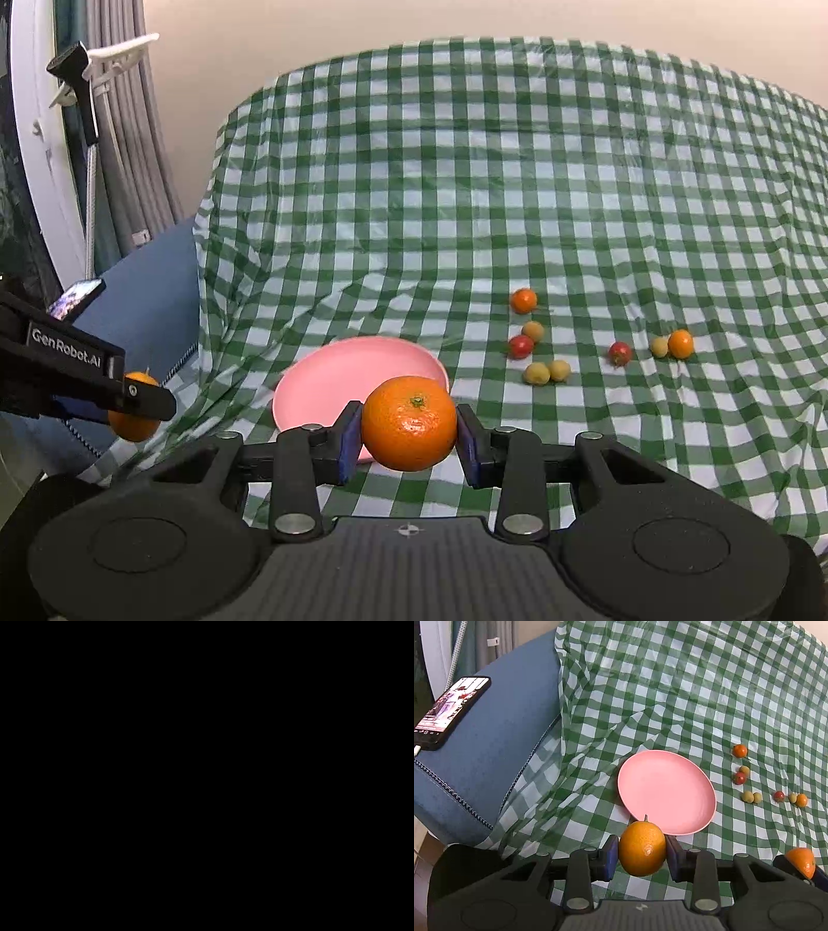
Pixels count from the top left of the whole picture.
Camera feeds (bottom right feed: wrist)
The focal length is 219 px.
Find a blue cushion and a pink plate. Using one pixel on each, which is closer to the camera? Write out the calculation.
Blue cushion: at (487, 738), depth ≈ 23.5 cm
Pink plate: at (667, 791), depth ≈ 42.9 cm
Compare the depths: 23.5 < 42.9
Closer: blue cushion
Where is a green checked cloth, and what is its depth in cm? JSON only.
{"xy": [708, 679], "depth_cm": 58.0}
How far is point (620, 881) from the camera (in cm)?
30.8
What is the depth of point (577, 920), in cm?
5.1
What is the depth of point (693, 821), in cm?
39.7
